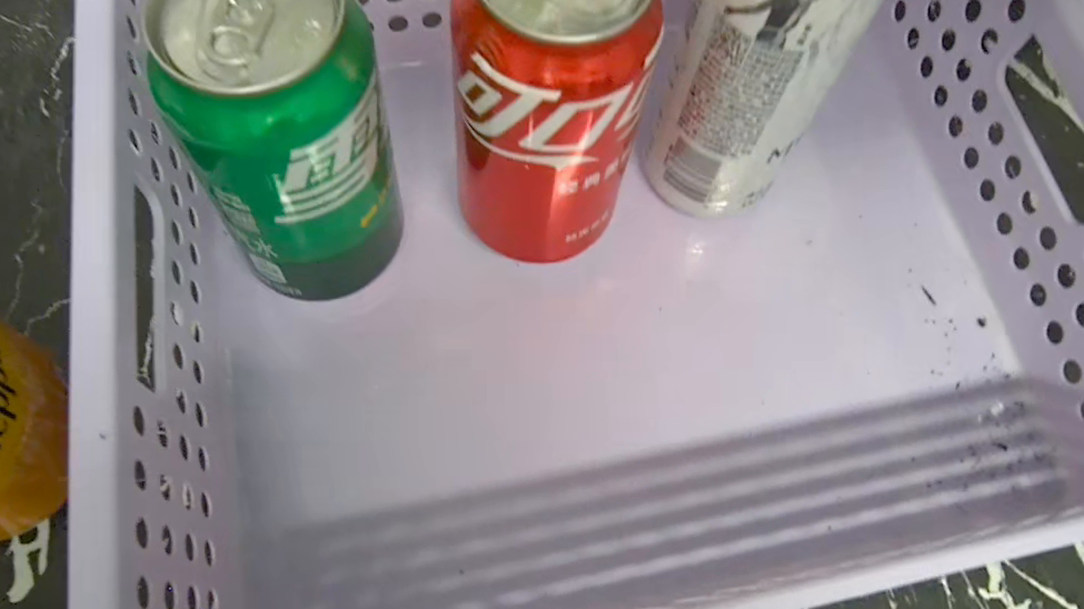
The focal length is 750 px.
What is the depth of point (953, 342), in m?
0.301
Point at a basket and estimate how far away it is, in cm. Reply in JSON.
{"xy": [494, 469], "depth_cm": 27.6}
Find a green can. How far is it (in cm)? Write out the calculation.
Position in the image: (265, 67)
Edges: (193, 163), (375, 56)
Size in the image = √((375 - 193)² + (163 - 56)²) = 211 px
Real size ≈ 5.8 cm
Depth = focal length · real size / size in the image = 750 · 5.8 / 211 = 20.6 cm
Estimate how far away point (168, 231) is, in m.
0.257
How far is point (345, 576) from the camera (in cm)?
26.1
